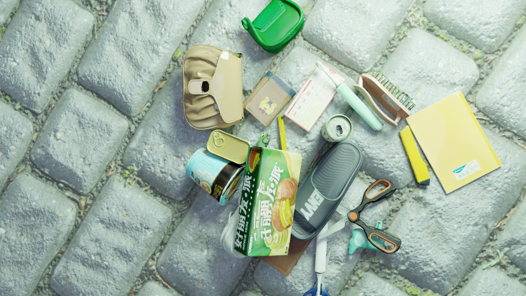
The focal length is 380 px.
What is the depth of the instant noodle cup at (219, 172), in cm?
91.5
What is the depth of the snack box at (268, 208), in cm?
85.2
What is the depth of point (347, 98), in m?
0.88
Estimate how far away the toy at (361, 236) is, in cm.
91.6
